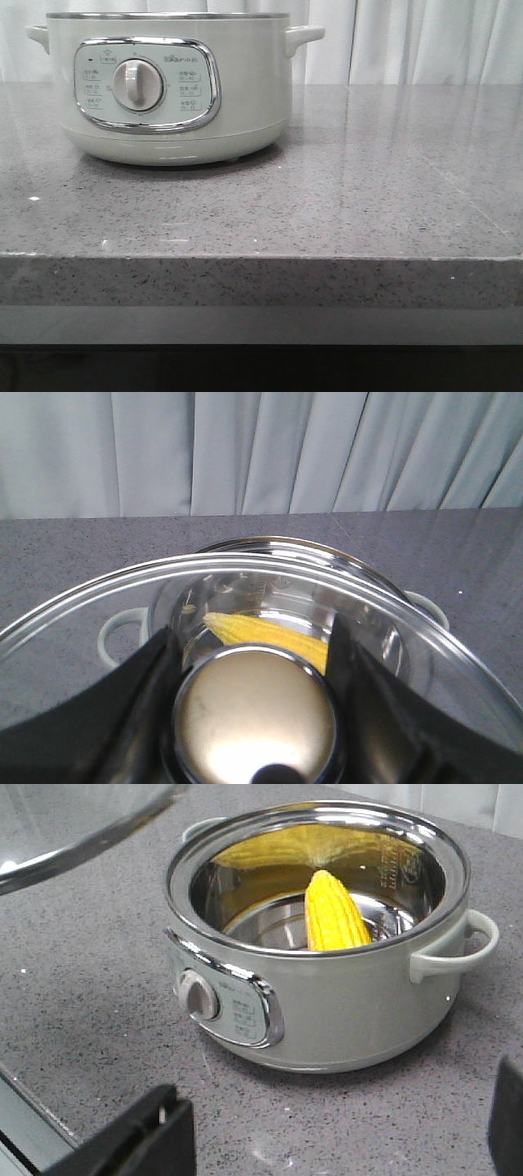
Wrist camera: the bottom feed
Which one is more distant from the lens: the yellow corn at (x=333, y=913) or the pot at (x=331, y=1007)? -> The yellow corn.
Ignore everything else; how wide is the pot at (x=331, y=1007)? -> 22.7 cm.
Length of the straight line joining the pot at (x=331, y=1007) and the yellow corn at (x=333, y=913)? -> 10.9 cm.
